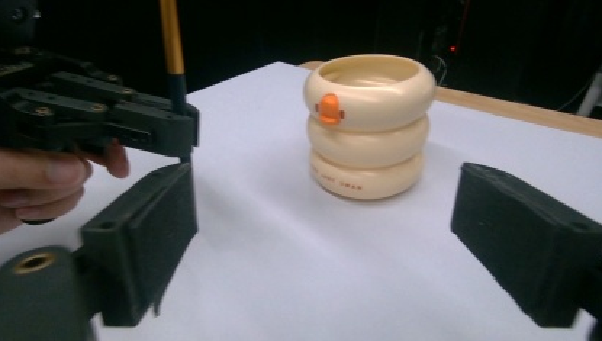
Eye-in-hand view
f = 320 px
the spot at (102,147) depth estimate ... 20 centimeters
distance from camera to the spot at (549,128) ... 34 centimeters
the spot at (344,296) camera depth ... 20 centimeters
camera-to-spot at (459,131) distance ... 35 centimeters
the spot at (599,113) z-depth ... 129 centimeters
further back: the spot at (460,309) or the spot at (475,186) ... the spot at (460,309)
